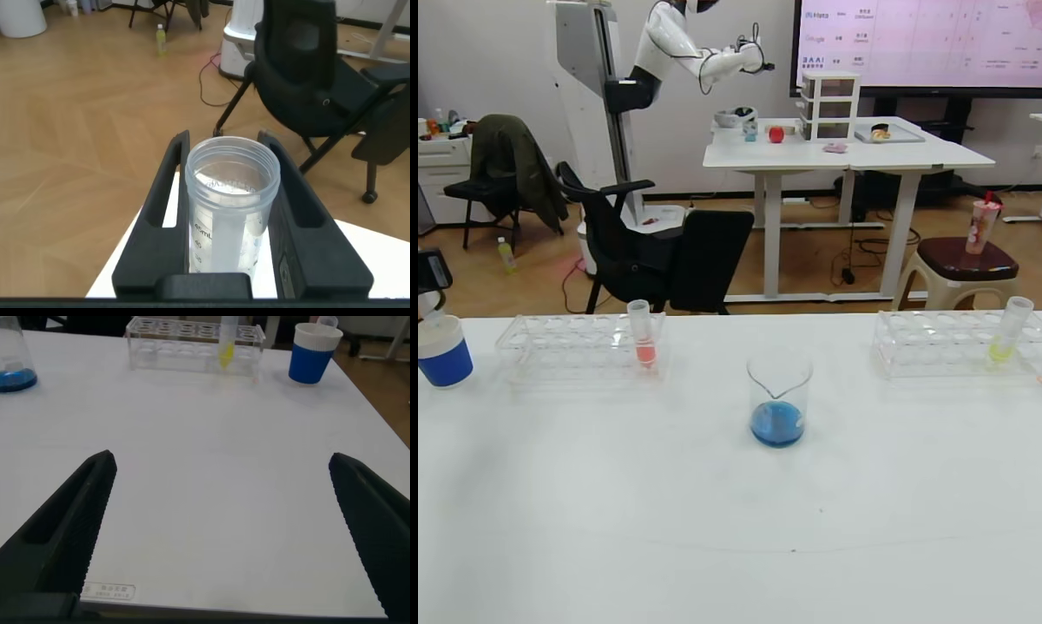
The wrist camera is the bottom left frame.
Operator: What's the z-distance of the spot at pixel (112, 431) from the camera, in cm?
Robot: ~37.2 centimeters
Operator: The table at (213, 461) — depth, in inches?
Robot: ~13.4 inches
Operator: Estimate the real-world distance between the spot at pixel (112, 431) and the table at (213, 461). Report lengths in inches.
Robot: ~5.7 inches
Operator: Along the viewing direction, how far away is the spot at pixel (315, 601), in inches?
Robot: ~8.7 inches
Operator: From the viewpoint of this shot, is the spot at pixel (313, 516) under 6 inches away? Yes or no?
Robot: no
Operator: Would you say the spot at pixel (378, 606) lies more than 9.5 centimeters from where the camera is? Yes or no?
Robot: yes
